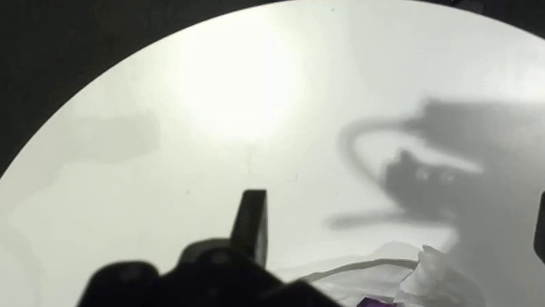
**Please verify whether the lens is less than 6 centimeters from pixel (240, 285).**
no

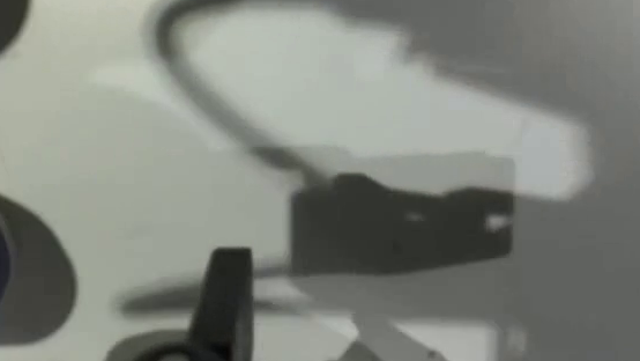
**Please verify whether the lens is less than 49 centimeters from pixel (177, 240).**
yes

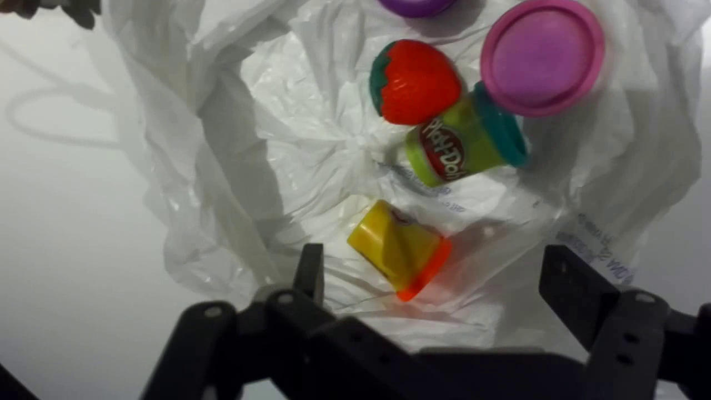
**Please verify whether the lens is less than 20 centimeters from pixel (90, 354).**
no

